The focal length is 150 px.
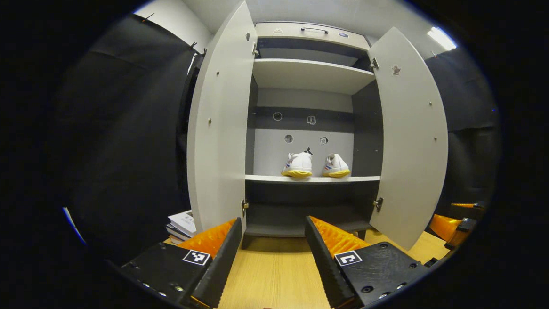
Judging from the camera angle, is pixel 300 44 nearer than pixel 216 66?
No

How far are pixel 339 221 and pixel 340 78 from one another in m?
0.68

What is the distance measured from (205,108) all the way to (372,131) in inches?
23.33

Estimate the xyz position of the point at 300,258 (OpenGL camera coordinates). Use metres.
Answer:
(0.092, -0.436, -0.423)

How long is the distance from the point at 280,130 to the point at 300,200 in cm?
42.5

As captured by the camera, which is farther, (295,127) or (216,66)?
(295,127)

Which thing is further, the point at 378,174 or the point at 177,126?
the point at 177,126

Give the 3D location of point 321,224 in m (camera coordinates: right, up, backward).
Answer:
(0.044, -0.076, -0.123)

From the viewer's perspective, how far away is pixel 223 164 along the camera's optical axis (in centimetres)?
30.6

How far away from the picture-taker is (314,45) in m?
0.45

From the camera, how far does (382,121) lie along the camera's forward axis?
1.415ft

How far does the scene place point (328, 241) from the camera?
0.09 metres

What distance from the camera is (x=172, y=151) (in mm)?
838

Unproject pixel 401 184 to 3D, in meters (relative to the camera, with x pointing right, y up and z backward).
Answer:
(0.375, -0.103, -0.318)

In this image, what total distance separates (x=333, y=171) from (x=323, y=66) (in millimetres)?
427

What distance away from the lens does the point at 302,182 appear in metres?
0.44

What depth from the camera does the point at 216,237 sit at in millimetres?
103

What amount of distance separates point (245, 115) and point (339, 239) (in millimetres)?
451

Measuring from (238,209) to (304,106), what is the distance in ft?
1.96

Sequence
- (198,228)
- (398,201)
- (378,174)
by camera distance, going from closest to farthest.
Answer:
(198,228), (398,201), (378,174)

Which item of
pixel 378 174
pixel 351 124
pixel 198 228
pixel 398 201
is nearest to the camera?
pixel 198 228

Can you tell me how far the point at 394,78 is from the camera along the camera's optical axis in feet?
0.98

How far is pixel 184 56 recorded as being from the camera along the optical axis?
738 millimetres
